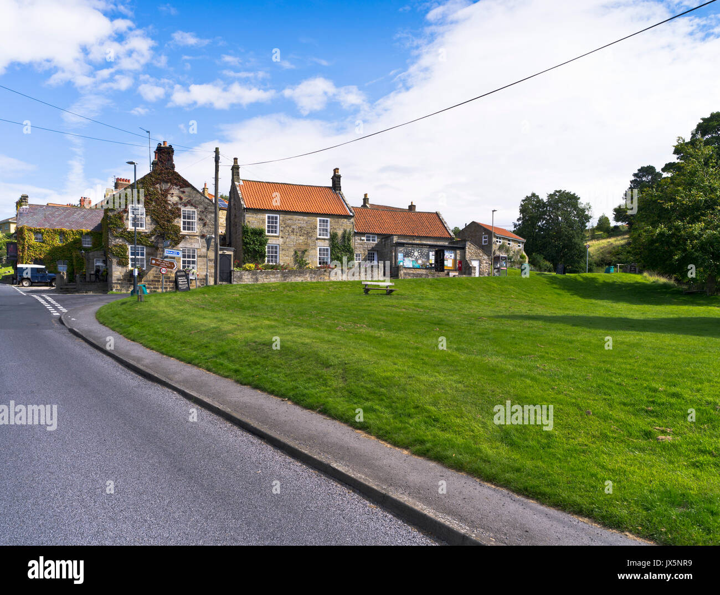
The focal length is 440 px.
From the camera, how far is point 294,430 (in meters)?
7.38

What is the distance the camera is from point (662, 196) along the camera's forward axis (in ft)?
124

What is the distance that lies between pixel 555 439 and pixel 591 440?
0.50 meters

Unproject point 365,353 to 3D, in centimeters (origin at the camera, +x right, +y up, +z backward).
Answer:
(13, -143, -1127)

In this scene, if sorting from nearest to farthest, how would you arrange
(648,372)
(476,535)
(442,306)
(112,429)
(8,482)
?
(476,535)
(8,482)
(112,429)
(648,372)
(442,306)

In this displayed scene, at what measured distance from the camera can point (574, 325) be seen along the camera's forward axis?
17.6 meters

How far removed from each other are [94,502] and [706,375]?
1108 centimetres

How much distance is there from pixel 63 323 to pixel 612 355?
22.7 meters

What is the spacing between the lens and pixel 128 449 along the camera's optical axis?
6.66m

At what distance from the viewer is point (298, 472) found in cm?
607

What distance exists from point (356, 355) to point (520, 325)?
874cm

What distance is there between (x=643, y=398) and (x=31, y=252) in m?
62.9

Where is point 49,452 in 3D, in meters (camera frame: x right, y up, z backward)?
(-4.59, -2.29, -6.50)

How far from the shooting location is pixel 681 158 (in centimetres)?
4197

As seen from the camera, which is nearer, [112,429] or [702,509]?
[702,509]

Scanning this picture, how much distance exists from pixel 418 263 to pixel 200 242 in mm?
21741

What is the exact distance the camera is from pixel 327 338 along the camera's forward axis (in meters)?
13.2

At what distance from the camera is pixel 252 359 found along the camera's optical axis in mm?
11727

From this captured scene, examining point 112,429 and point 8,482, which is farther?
point 112,429

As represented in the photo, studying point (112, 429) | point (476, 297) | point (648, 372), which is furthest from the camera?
point (476, 297)

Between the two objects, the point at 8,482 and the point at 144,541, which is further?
the point at 8,482

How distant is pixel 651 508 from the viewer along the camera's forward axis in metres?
4.70

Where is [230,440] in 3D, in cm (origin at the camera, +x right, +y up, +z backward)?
(-213, -235, -720)
